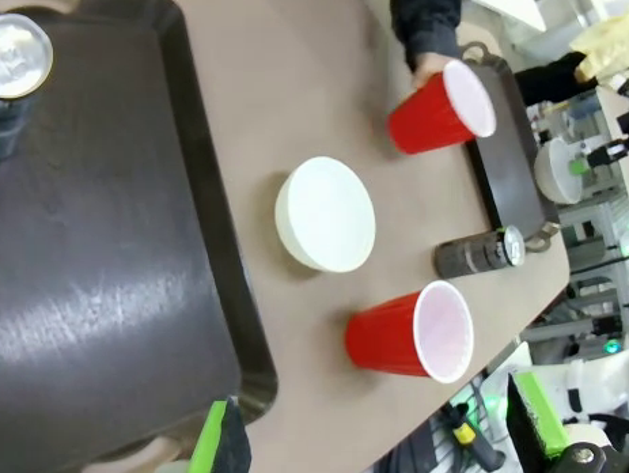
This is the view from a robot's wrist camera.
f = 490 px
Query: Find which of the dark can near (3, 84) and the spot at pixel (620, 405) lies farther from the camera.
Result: The spot at pixel (620, 405)
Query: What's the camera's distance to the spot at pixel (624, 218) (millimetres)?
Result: 2144 millimetres
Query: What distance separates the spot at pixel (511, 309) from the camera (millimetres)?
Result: 772 millimetres
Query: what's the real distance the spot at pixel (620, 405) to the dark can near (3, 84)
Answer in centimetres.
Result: 98 centimetres
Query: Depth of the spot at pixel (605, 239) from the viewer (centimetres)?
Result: 212 centimetres
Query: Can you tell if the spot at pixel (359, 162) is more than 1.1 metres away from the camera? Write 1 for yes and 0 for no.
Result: 0
